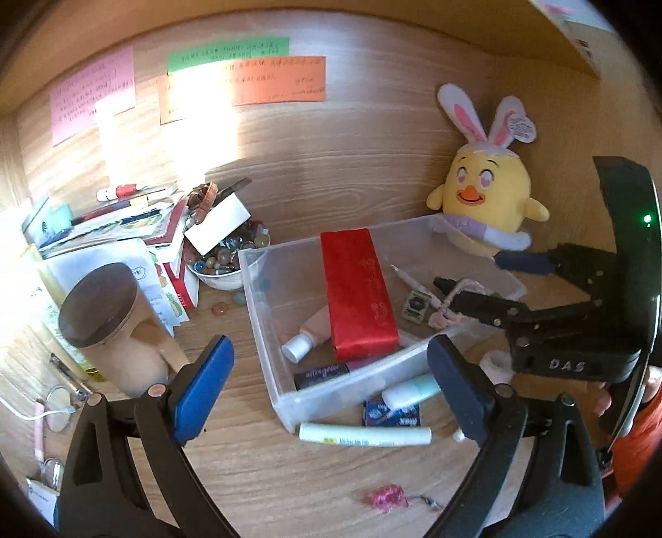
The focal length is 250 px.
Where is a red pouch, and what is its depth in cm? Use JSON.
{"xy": [364, 327], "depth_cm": 20.7}
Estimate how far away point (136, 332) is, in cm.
14.5
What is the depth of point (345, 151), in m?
0.329
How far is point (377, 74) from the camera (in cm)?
26.7
